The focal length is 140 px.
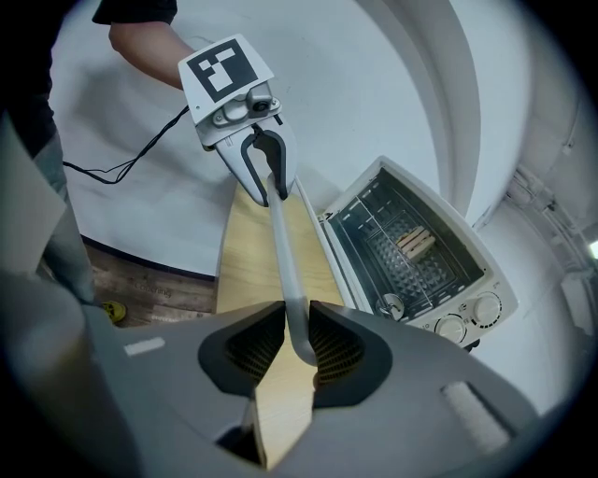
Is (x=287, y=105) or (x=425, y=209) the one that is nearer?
(x=425, y=209)

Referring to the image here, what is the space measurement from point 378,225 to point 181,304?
1.04 metres

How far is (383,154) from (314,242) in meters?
0.44

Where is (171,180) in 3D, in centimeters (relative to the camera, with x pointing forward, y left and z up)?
(33.7, 40.1, 16.6)

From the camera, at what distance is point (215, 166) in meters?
0.36

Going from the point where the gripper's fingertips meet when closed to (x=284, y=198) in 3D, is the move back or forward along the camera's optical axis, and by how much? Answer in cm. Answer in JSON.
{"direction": "forward", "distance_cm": 8.7}

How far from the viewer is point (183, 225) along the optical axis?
0.46 meters

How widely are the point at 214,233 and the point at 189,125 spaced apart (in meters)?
0.40

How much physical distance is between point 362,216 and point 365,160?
21.7 cm

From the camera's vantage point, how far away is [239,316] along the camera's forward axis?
72 millimetres

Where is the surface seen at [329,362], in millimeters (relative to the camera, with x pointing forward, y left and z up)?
(72, -19, -84)

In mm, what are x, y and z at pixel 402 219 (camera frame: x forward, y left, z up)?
(455, -379, 51)

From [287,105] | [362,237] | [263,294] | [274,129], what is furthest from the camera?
[362,237]

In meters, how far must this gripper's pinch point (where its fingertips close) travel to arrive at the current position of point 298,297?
0.01

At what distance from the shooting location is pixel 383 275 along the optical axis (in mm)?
452

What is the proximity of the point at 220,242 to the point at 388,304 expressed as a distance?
64.1 centimetres

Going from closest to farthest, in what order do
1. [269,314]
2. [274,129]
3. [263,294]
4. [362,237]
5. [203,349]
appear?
[203,349]
[269,314]
[274,129]
[263,294]
[362,237]

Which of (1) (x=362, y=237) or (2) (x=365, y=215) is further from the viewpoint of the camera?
(1) (x=362, y=237)

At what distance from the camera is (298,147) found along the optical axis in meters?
0.39

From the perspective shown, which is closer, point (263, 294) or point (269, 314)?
point (269, 314)

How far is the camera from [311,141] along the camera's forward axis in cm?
37.7

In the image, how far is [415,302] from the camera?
1.137 feet

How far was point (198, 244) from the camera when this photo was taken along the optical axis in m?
0.55

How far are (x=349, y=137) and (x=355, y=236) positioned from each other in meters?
0.34

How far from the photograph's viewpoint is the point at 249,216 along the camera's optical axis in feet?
0.86

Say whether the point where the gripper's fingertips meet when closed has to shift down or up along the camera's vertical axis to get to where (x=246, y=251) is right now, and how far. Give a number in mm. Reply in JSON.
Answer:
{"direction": "up", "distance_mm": 26}

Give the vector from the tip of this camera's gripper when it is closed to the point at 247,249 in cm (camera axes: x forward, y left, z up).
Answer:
(10.4, 7.4, 2.8)
